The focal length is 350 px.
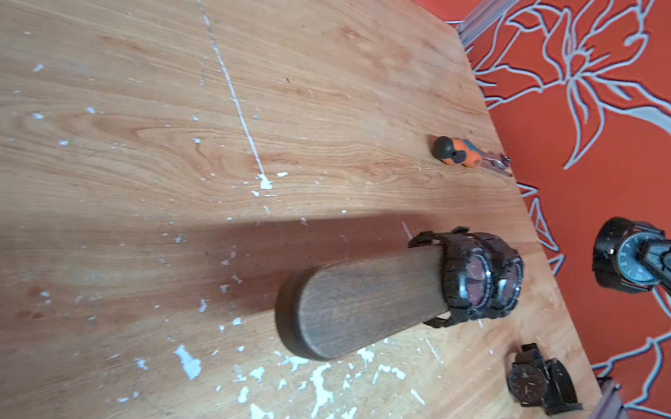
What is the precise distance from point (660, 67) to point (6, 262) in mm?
856

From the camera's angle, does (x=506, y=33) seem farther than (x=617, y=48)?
Yes

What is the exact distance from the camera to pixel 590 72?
66.3cm

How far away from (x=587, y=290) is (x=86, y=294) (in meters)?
0.78

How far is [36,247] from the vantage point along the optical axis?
0.19 meters

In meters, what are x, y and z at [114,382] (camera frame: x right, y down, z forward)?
(-0.115, 0.085, 0.184)

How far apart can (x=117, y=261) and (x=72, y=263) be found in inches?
0.82

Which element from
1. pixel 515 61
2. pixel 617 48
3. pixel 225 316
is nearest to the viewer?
pixel 225 316

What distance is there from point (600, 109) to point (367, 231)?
0.58 meters

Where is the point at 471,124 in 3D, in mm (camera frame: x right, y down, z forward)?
(243, -138, 628)

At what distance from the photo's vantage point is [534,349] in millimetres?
416

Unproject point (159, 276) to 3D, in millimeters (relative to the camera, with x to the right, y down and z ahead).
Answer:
(-107, 39, 219)

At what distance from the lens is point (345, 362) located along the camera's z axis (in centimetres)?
27.3

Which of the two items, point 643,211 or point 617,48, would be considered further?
point 617,48

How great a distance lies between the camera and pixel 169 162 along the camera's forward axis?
0.25 metres

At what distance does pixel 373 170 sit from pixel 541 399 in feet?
1.00

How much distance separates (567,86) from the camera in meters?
0.69

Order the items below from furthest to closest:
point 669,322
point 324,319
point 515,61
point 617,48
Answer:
point 515,61 → point 617,48 → point 669,322 → point 324,319

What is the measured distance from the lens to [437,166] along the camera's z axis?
49.1 cm

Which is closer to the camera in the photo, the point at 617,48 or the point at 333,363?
the point at 333,363

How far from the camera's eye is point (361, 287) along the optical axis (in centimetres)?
20.0

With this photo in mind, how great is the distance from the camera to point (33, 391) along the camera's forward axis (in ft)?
0.54

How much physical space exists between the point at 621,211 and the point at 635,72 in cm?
22.7
